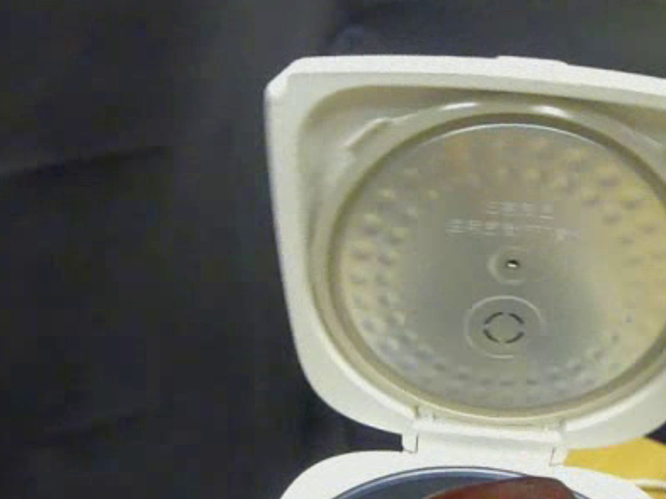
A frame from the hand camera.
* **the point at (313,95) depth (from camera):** 24 cm.
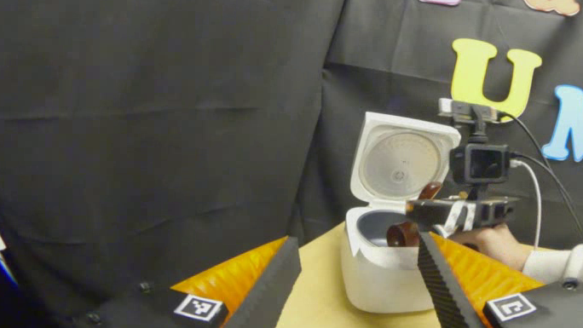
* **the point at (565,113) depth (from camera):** 59 cm.
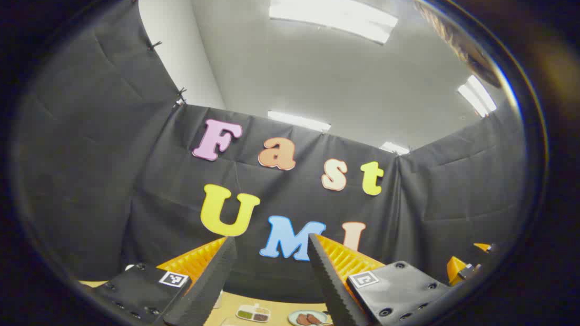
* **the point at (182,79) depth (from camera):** 157 cm.
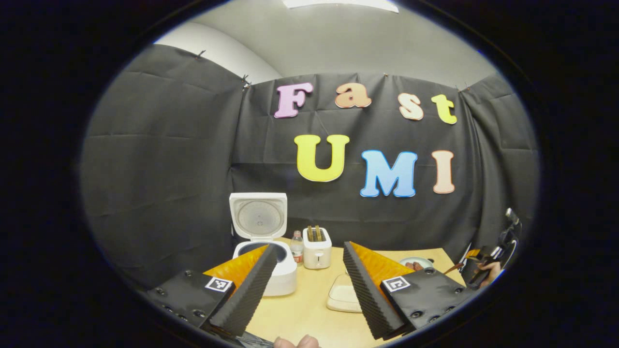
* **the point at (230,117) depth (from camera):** 108 cm.
